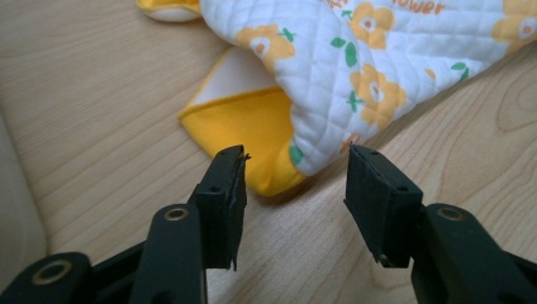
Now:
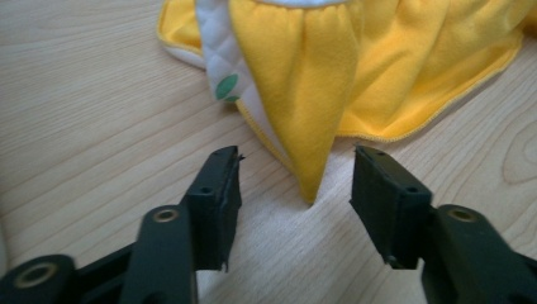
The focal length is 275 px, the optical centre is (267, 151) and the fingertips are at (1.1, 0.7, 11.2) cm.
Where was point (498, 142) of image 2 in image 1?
[491, 94]
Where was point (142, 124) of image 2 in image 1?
[151, 112]
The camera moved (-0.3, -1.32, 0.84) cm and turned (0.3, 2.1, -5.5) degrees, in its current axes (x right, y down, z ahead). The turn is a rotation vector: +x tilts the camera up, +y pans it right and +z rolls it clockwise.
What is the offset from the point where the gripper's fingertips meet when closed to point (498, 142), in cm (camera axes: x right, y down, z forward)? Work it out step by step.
In image 1: (491, 94)
Lens distortion: small
With the camera's turn undone = (491, 94) rotated by (-0.3, -2.1, 5.5) degrees = (479, 118)
Shift in y = 118 - 142 = -24 px
Pixels from centre = 118 - 151 = -33 px
Depth = (focal length * move down - pixels from centre * move ahead) / shift = (275 * (-1.32) - (-33) * 0.84) / (-24) = (-363 - (-27.72)) / (-24) = -335.28 / (-24) = 14.0 cm
Right of the camera = (x - centre x) * depth / focal length = (498 - 267) * 14.0 / 275 = 11.8 cm
Down from the camera = (y - centre y) * depth / focal length = (142 - 151) * 14.0 / 275 = -0.5 cm
From the fingertips = (right, down, depth) - fingertips = (11.8, -0.5, 14.0) - (1.1, 0.7, 11.2) = (10.7, -1.2, 2.8) cm
Between the fingers? no
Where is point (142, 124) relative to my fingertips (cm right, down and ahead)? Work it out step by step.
In image 1: (151, 112)
Lens distortion: small
With the camera's turn undone = (151, 112) rotated by (-0.3, -2.1, 5.5) degrees = (143, 101)
Shift in y = 101 - 124 = -23 px
Pixels from centre = 101 - 151 = -50 px
Depth = (focal length * move down - pixels from centre * move ahead) / shift = (275 * (-1.32) - (-50) * 0.84) / (-23) = (-363 - (-42)) / (-23) = -321 / (-23) = 14.0 cm
Right of the camera = (x - centre x) * depth / focal length = (142 - 267) * 14.0 / 275 = -6.4 cm
Down from the camera = (y - centre y) * depth / focal length = (124 - 151) * 14.0 / 275 = -1.4 cm
From the fingertips = (right, down, depth) - fingertips = (-6.4, -1.4, 14.0) - (1.1, 0.7, 11.2) = (-7.5, -2.1, 2.8) cm
Between the fingers? no
